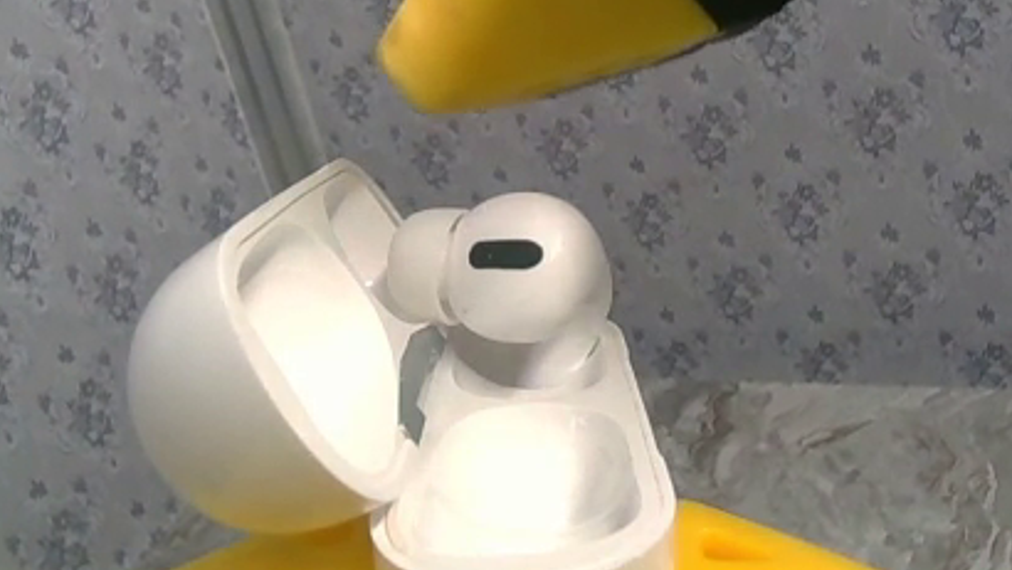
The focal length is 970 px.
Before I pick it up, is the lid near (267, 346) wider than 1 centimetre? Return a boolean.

True

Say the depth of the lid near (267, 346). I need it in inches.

2.7

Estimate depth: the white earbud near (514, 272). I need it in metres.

0.081

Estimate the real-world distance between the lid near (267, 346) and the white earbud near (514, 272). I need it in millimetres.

22

